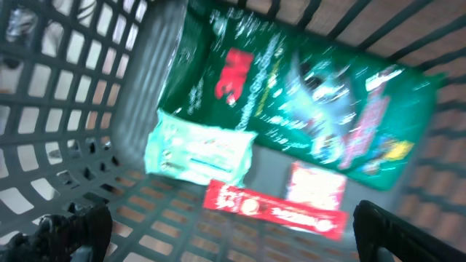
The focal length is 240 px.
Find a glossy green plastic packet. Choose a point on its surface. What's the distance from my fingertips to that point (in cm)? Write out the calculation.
Where the fingertips would meet: pixel (231, 215), depth ≈ 9.5 cm
Glossy green plastic packet: pixel (336, 105), depth ≈ 26.3 cm
Ahead = object depth - fingertip depth = 26.3 - 9.5 = 16.8 cm
Right of the fingertips ≈ 11.5 cm
Down from the fingertips ≈ -6.2 cm
Distance = √(ahead² + right² + down²) = √(16.8² + 11.5² + (-6.2)²) = 21.3 cm
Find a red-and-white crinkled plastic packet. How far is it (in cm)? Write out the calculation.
Location: (231, 199)
Edge pixels: (206, 193), (344, 227)
Apparent size = √((344 - 206)² + (227 - 193)²) = 142 px
Actual size ≈ 15.9 cm
Distance = focal length × actual size / apparent size = 240 × 15.9 / 142 = 26.9 cm
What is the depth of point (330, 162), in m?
0.270
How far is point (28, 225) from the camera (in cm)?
16.8
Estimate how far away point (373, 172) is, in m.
0.266
